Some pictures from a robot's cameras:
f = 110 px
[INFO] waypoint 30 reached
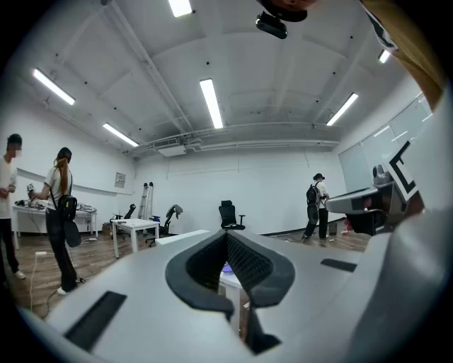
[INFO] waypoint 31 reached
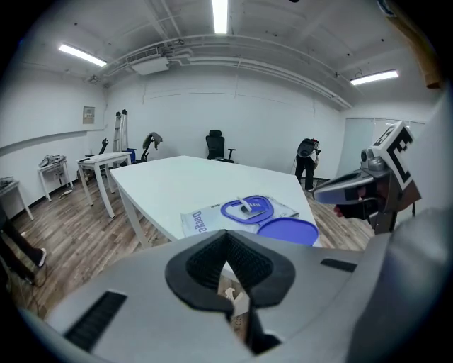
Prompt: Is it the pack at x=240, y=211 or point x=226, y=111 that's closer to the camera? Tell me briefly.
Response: The pack at x=240, y=211 is the nearer one.

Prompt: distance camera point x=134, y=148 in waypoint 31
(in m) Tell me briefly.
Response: It's roughly 2.69 meters from the lens.

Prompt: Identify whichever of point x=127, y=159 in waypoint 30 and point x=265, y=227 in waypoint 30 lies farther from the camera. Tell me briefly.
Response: I think point x=127, y=159 in waypoint 30.

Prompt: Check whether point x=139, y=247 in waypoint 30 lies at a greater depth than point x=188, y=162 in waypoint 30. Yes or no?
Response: No

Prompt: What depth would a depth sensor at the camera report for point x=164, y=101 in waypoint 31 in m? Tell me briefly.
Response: 2.33 meters from the camera.

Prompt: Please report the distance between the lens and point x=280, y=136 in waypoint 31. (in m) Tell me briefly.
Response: Roughly 2.71 meters.

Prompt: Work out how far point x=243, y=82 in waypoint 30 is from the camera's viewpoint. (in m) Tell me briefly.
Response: About 2.02 meters.

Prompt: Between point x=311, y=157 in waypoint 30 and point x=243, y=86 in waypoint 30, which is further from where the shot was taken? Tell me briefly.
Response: Looks like point x=311, y=157 in waypoint 30.

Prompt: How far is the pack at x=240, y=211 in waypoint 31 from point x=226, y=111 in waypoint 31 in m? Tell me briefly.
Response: I get 2.94 meters.

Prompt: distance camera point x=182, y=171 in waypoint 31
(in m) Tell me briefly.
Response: The depth is 0.49 meters.

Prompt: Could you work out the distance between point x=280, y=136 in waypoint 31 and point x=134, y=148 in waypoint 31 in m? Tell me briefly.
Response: That's roughly 4.41 meters.

